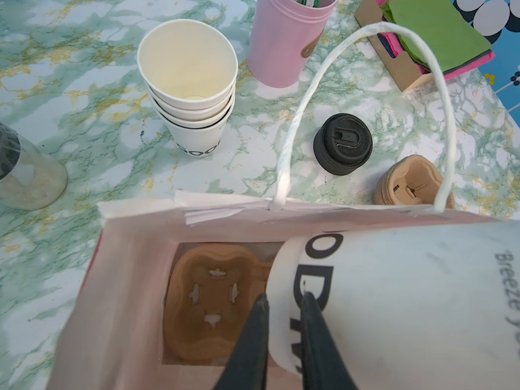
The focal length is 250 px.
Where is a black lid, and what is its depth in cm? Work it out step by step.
Location: (343, 145)
Edges: (317, 160), (366, 126)
Span in pixels = √((366 − 317)² + (160 − 126)²) = 60 px
Real span ≈ 9.3 cm
Depth = focal length × real span ÷ span in pixels = 250 × 9.3 ÷ 60 = 38.8 cm
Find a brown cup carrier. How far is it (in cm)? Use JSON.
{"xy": [220, 275], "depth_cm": 32.2}
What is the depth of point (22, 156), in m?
0.23
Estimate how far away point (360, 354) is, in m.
0.08
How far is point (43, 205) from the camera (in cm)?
29.1
